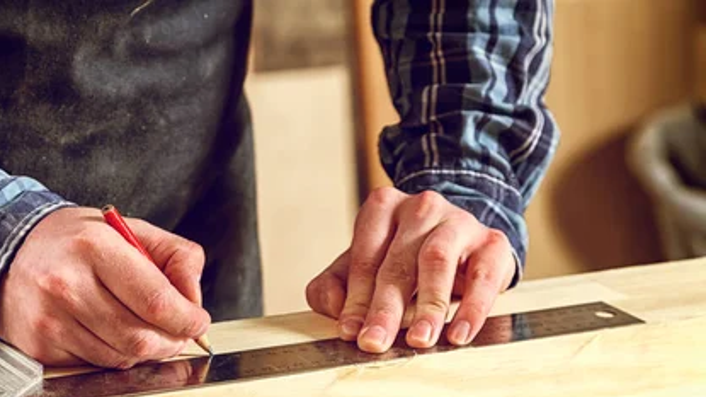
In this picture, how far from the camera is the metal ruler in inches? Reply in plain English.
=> Around 32.5 inches.
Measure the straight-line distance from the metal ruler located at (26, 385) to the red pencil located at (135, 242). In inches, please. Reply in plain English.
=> Roughly 3.2 inches.
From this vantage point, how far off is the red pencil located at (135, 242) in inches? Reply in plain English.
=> I'd say 33.9 inches.
